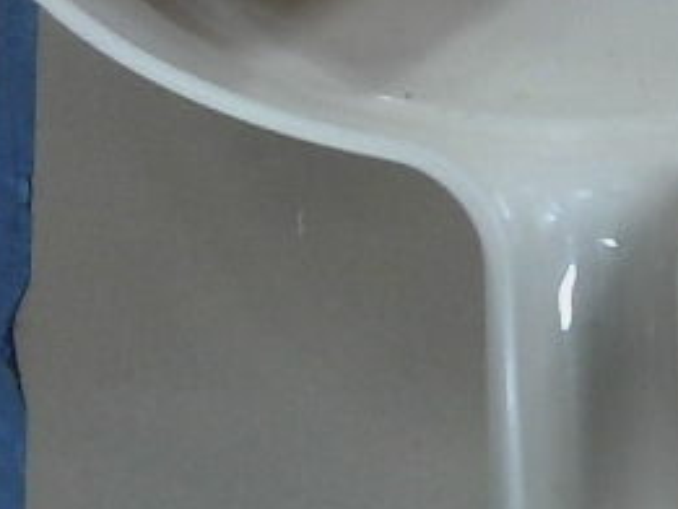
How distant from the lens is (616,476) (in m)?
0.151

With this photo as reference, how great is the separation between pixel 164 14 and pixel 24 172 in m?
0.071

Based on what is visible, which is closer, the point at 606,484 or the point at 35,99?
the point at 606,484

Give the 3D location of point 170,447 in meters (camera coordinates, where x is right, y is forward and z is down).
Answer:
(-0.034, 0.257, 0.040)

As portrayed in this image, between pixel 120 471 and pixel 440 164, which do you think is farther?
pixel 120 471

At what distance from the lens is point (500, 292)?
0.155 meters

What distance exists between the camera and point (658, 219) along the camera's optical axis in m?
0.155

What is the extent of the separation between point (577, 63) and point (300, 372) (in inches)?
3.41

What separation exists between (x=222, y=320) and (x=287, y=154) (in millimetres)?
37

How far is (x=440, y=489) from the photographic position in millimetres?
245

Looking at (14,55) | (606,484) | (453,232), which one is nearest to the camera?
(606,484)

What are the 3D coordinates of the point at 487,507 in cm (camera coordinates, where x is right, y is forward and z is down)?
(3.0, 24.4, 5.1)

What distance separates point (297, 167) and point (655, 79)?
7.9 cm

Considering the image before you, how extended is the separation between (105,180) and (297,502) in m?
0.077

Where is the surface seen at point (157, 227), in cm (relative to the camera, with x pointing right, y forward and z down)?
(-3.7, 25.7, -0.6)

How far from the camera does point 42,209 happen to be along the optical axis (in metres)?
0.262

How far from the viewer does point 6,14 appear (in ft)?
0.870

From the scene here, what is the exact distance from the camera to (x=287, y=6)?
22.0 centimetres

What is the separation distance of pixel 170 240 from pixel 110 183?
1.7cm

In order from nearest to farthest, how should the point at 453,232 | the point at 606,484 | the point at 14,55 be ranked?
the point at 606,484, the point at 453,232, the point at 14,55

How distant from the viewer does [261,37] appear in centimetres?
21.8

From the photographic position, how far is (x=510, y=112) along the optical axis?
0.209 m
